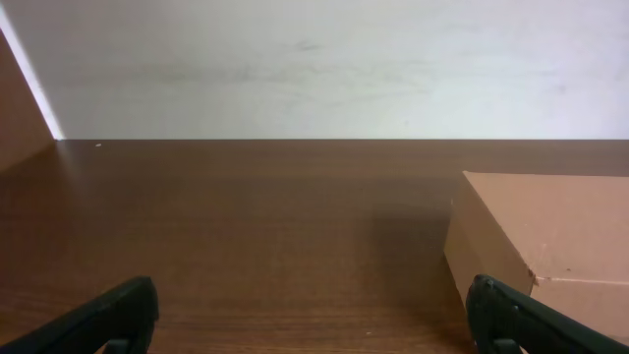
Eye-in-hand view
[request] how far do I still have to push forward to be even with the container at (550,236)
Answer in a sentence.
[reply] Along where the gripper points, the separation between its tips and the container at (550,236) is 4.0 inches.
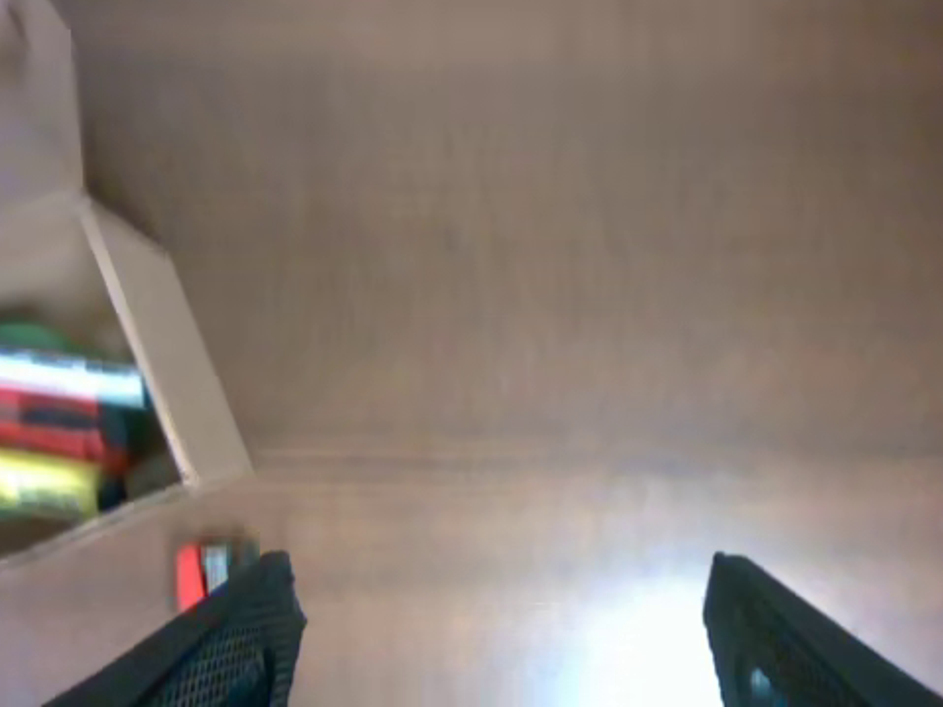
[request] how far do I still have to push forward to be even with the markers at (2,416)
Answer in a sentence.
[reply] Along where the gripper points, the separation between its tips and the markers at (2,416) is 7.5 inches.
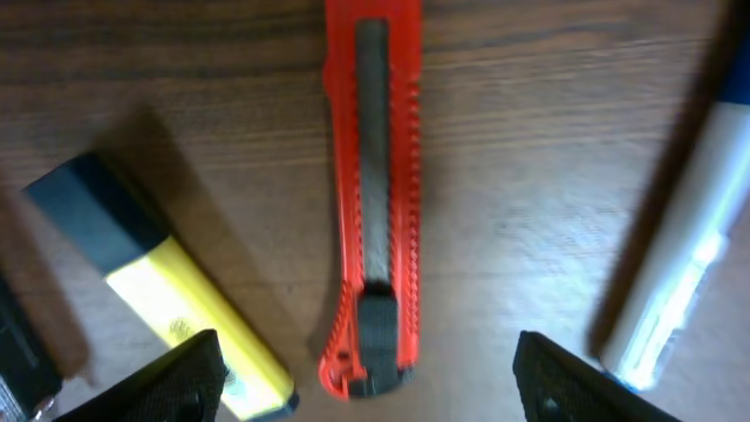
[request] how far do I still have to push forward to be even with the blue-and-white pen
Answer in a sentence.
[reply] Along where the gripper points, the separation between its tips and the blue-and-white pen is 1.0 inches.
